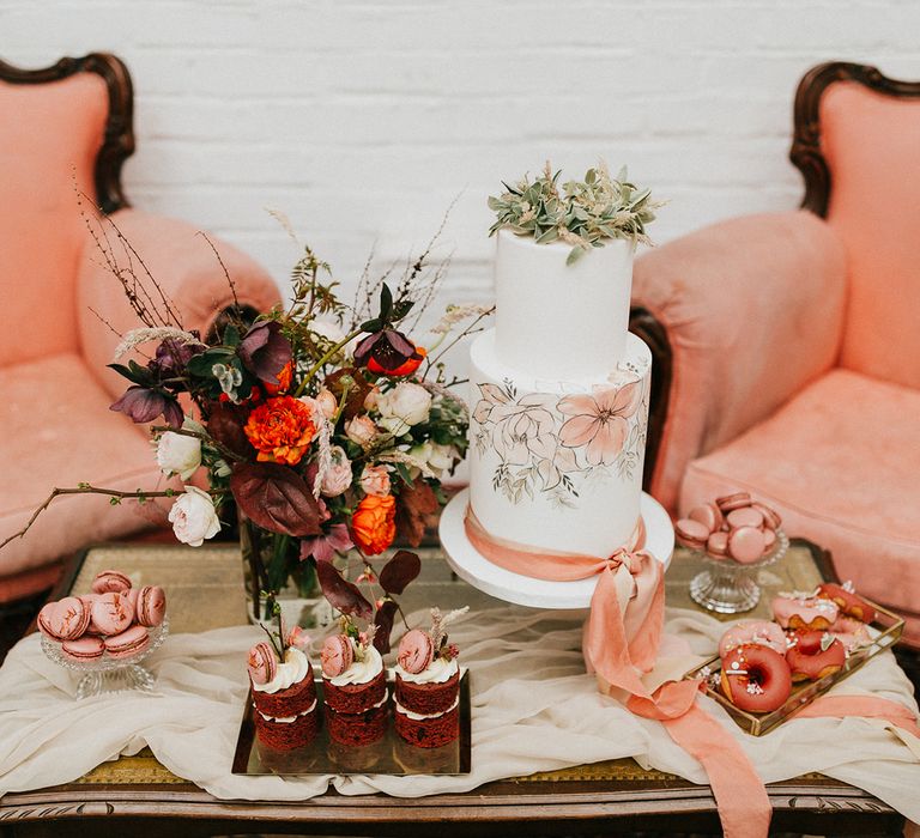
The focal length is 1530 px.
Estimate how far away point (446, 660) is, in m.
1.621
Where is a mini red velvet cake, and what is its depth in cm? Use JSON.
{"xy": [428, 686], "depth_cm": 160.0}
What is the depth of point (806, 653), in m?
1.747
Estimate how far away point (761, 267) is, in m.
2.202
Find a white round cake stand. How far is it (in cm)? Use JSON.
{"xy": [527, 584], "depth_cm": 169.5}
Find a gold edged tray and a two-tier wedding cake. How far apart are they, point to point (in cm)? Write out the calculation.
Gold edged tray: at (355, 757), depth ≈ 162.3 cm
Two-tier wedding cake: at (561, 375), depth ≈ 166.5 cm
Difference across the image ≈ 46.3 cm
Depth difference = 166.5 − 162.3 = 4.2 cm
Distance = √(difference across the image² + depth difference²) = √(46.3² + 4.2²) = 46.5 cm
